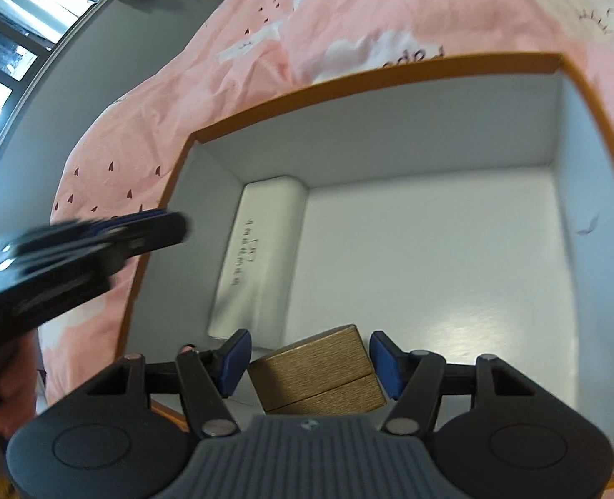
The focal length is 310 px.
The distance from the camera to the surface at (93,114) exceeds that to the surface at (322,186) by 77 cm.
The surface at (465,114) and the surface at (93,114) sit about 147 cm from each other.
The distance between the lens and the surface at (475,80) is 15 cm.
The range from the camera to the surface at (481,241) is 21 cm.
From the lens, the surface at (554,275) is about 17 cm away.
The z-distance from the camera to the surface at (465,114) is 18 cm.
